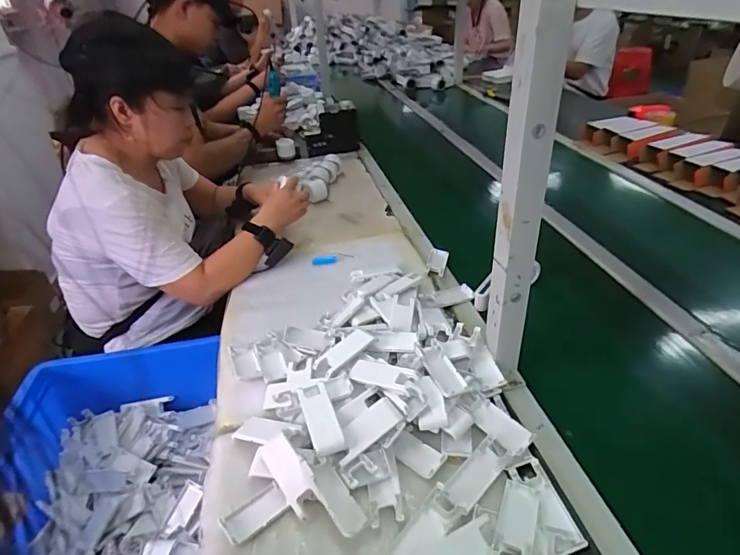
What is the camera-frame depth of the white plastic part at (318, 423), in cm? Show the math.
Edges: (309, 385), (332, 454)
True size across the line of sight: about 9.3 cm
Size in the image = sqrt((332 - 309)^2 + (454 - 385)^2) = 73 px
Focal length: about 460 px
Depth = focal length * true size / size in the image = 460 * 9.3 / 73 = 58.6 cm
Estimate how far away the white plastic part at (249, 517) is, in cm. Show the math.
Edges: (226, 536), (284, 494)
True size across the line of sight: about 8.1 cm
Size in the image = sqrt((284 - 226)^2 + (536 - 494)^2) = 72 px
Depth = focal length * true size / size in the image = 460 * 8.1 / 72 = 51.8 cm
